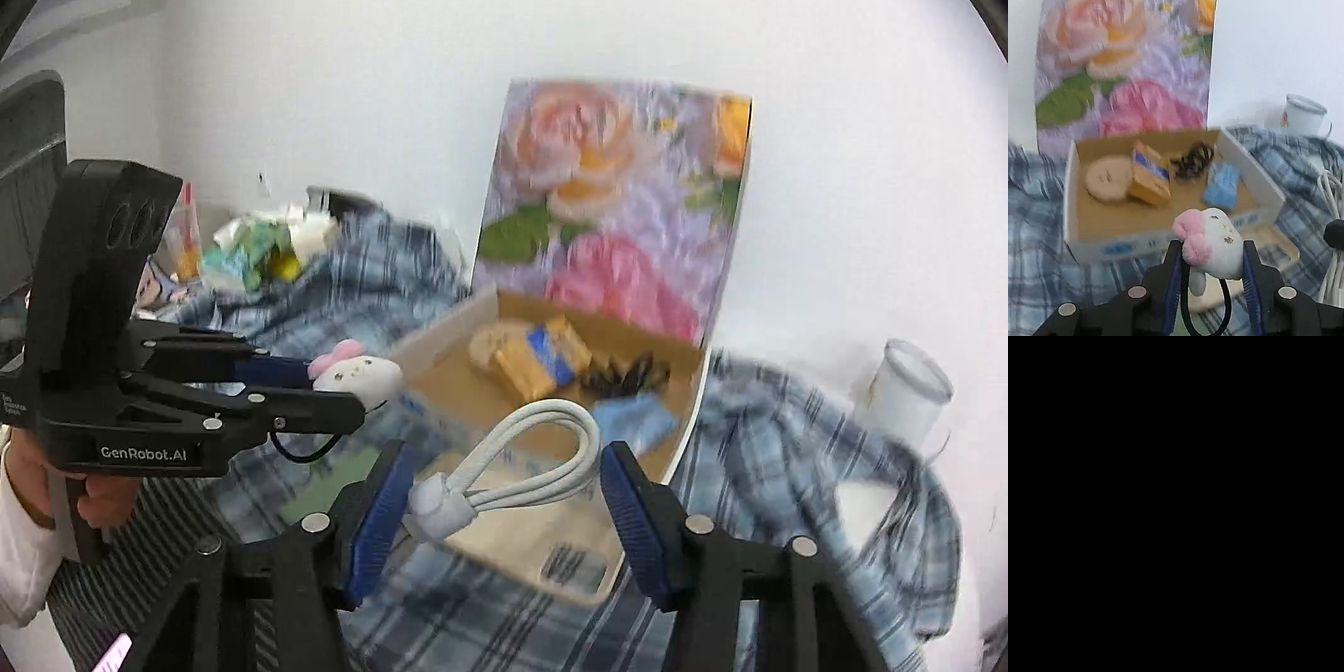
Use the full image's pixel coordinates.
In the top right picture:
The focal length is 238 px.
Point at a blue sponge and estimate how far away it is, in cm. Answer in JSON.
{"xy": [1222, 184], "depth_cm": 28.4}
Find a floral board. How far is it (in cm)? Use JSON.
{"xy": [1123, 64], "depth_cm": 31.9}
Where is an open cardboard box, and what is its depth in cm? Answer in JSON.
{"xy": [1075, 173], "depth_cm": 27.2}
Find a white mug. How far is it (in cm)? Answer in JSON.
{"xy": [1303, 116], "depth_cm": 48.9}
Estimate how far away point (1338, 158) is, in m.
0.465
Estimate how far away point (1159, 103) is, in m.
0.367
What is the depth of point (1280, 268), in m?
0.246
